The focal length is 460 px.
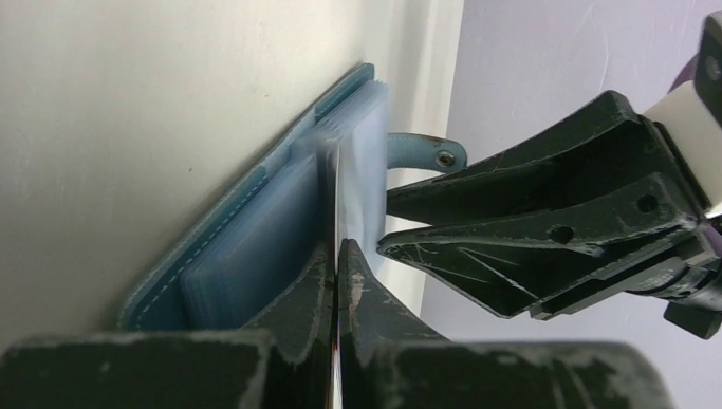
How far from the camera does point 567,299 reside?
0.740 ft

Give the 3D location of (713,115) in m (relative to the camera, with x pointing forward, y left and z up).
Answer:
(0.191, -0.145, 0.037)

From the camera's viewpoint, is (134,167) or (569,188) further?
(569,188)

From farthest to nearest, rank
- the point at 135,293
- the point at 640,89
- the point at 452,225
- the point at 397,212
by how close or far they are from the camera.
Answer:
the point at 640,89, the point at 397,212, the point at 452,225, the point at 135,293

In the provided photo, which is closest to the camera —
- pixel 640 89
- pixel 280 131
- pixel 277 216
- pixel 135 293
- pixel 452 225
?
pixel 135 293

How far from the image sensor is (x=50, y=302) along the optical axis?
74 mm

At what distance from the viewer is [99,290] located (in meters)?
0.083

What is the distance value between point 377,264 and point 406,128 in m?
0.124

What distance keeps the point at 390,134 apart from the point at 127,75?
0.159 meters

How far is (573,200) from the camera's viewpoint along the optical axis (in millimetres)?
222

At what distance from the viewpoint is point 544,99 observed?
556 millimetres

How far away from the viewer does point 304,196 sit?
0.138 m

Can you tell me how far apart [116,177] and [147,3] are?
0.033 meters

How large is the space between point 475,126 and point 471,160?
0.141 ft

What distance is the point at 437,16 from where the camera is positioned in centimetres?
36.1

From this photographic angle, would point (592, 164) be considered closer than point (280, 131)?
No

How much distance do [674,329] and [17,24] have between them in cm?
65.9

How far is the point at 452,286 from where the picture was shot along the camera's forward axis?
234 millimetres

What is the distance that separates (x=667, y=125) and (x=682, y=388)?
1.592 feet

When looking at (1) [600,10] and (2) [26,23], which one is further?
(1) [600,10]

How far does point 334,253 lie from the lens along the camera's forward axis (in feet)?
0.430

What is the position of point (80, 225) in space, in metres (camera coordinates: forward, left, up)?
(0.077, 0.049, -0.004)

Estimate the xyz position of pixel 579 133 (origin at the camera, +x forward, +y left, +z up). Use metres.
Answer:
(0.212, -0.100, 0.033)
